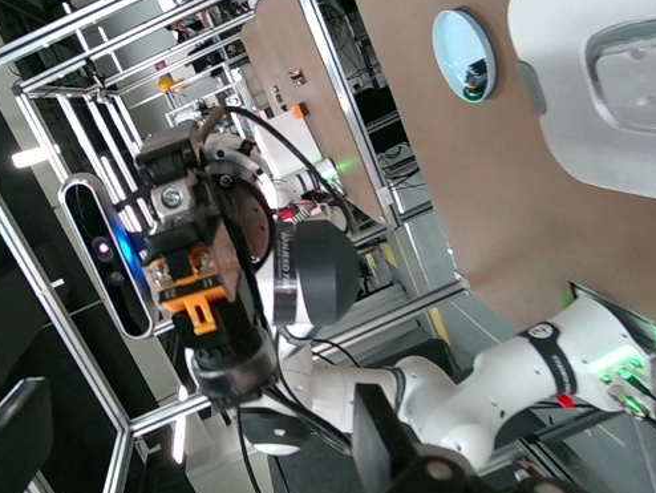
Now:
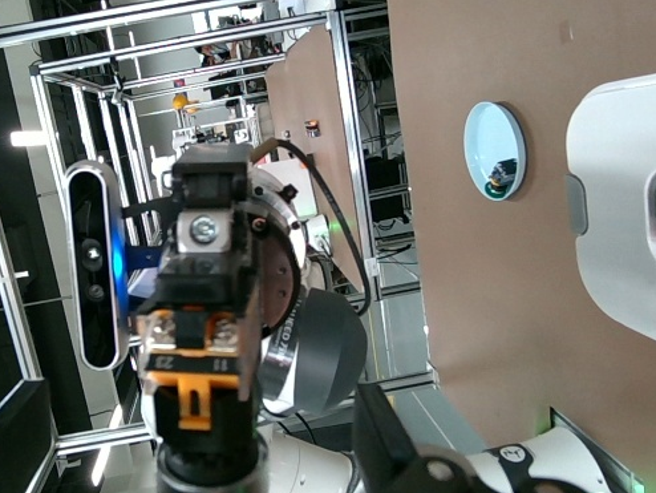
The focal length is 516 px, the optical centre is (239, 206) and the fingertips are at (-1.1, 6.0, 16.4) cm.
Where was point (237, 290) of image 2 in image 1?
[205, 229]
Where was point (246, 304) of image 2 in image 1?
[214, 237]
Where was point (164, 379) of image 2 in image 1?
[174, 305]
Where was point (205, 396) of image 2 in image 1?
[205, 307]
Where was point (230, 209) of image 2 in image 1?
[188, 176]
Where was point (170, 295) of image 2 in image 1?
[159, 248]
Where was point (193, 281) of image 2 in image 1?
[171, 233]
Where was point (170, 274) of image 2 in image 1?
[155, 234]
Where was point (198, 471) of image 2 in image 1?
[220, 360]
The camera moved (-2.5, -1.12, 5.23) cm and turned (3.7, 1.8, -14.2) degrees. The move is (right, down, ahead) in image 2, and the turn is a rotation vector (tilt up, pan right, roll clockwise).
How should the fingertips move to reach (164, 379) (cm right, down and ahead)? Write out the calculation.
Match in image 1: (174, 305)
Lens distortion: small
With the camera's turn undone = (174, 305) rotated by (-3.7, -1.8, 14.2) degrees = (130, 319)
Shift in y = 319 - 379 = -60 px
Pixels from centre = 319 - 206 = 113 px
Depth = (focal length * move down - pixels from centre * move ahead) / shift = (516 * (-1.12) - 113 * 5.23) / (-60) = (-577.92 - 590.99) / (-60) = -1168.91 / (-60) = 19.5 cm
Right of the camera = (x - centre x) * depth / focal length = (164 - 239) * 19.5 / 516 = -2.8 cm
Down from the camera = (y - centre y) * depth / focal length = (379 - 206) * 19.5 / 516 = 6.5 cm
From the fingertips = (right, down, depth) - fingertips = (-2.8, 6.5, 19.5) - (-1.1, 6.0, 16.4) = (-1.7, 0.5, 3.1) cm
Would closing now pinch that exact spot? no
